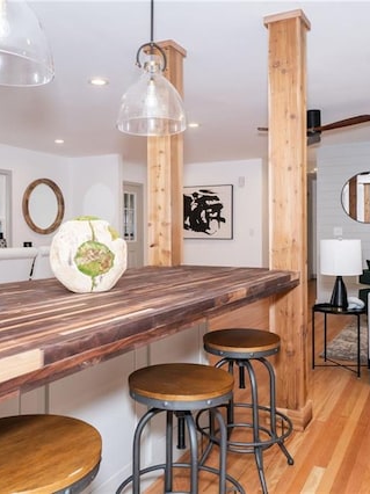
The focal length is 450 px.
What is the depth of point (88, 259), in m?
1.49
